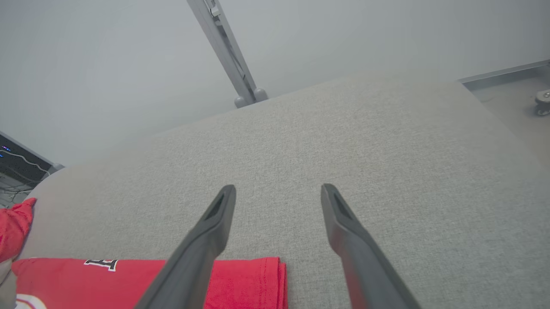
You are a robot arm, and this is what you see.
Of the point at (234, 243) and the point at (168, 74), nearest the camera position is the point at (234, 243).
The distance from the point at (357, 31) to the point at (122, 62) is 0.685 m.
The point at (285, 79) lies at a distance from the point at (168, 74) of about 0.368 m.
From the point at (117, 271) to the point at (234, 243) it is 0.157 m.
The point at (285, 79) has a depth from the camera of 0.683 m.
